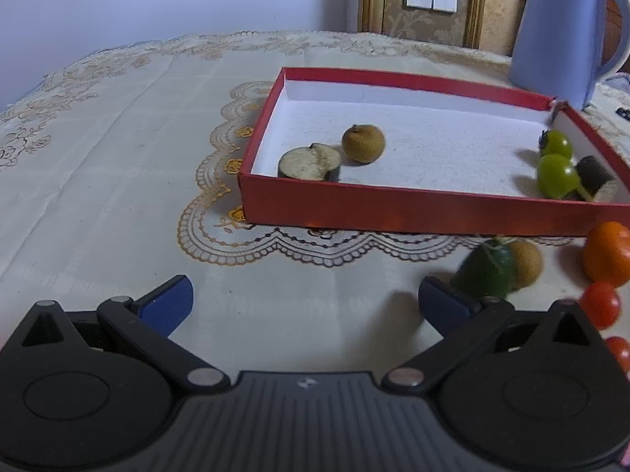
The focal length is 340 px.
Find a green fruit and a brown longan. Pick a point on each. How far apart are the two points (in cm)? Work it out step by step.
Green fruit: at (486, 275), depth ≈ 13.1 cm
Brown longan: at (363, 143), depth ≈ 22.2 cm
Gap across the image ≈ 8.0 cm
Depth gap = 22.2 - 13.1 = 9.1 cm
Total distance = sqrt(gap across the image^2 + depth gap^2) = sqrt(8.0^2 + 9.1^2) = 12.1 cm
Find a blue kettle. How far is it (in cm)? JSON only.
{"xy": [559, 30], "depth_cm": 34.3}
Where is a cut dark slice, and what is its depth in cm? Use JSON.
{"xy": [310, 166], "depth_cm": 17.7}
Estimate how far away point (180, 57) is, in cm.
47.0
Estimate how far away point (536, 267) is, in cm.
14.2
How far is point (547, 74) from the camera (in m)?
0.387
